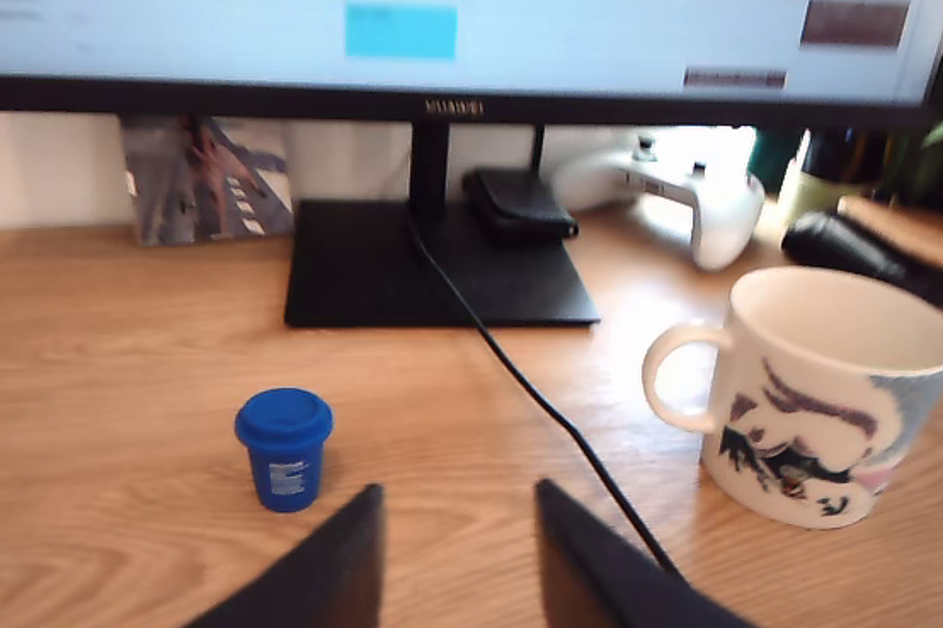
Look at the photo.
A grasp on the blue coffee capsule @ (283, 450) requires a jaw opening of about 1.1 inches.
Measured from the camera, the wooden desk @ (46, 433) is 13.1 inches away.
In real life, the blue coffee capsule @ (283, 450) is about 1.8 inches long.
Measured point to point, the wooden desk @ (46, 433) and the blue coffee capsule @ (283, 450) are 5.0 inches apart.
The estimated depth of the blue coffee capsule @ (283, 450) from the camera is 10.7 inches.
